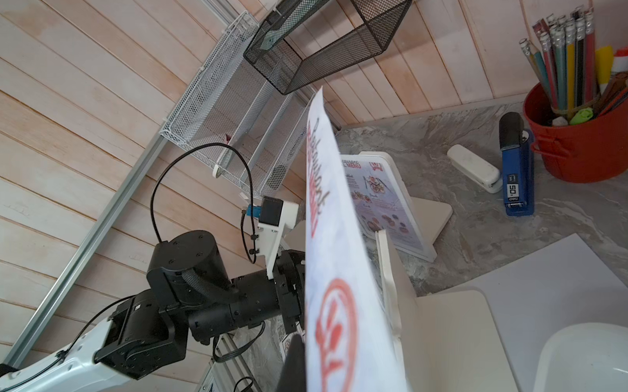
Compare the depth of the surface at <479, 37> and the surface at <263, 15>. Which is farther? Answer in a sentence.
Of the pair the surface at <479, 37> and the surface at <263, 15>, the one farther out is the surface at <263, 15>.
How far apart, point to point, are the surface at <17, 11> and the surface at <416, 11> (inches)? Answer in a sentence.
A string stretched from the surface at <17, 11> to the surface at <416, 11> would measure 31 in.
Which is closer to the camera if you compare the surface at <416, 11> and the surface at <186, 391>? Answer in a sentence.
In the depth comparison of the surface at <416, 11> and the surface at <186, 391>, the closer one is the surface at <416, 11>.
